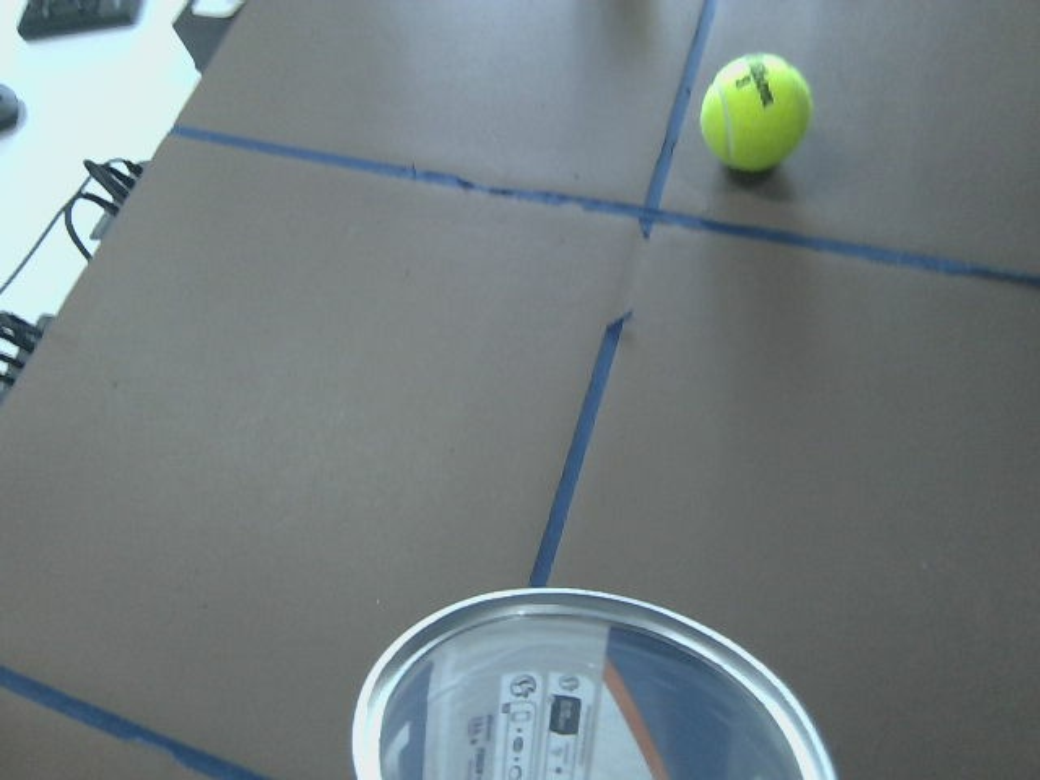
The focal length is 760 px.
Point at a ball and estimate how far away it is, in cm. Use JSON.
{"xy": [756, 109], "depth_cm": 47.1}
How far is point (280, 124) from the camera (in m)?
0.61
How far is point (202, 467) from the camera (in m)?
0.48
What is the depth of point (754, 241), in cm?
49.7
